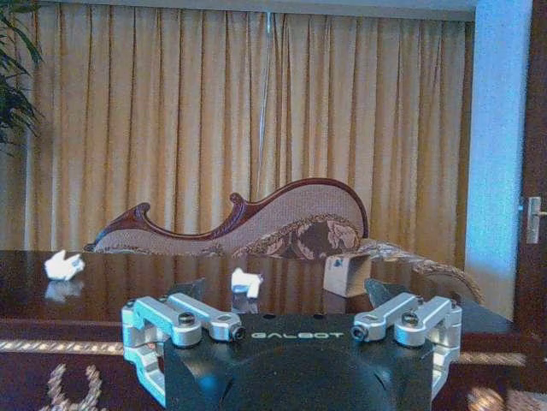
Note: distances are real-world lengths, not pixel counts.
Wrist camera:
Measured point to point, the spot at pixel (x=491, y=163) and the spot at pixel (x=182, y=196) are 2.070 metres apart.
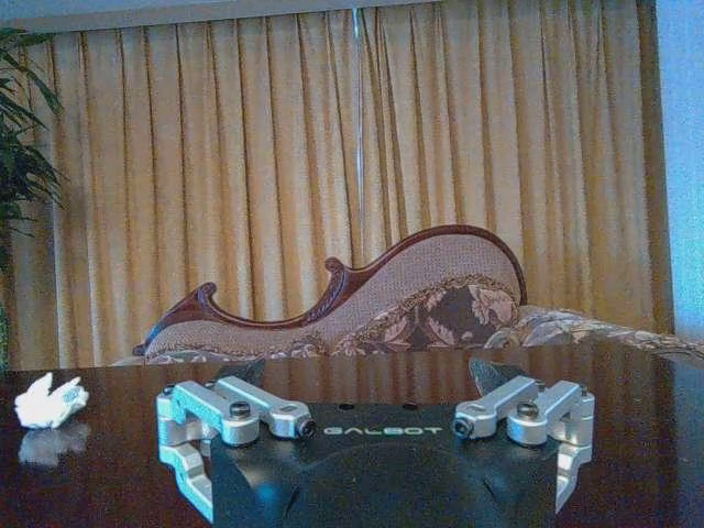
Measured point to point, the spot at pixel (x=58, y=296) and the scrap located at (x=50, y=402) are 2.387 metres apart.
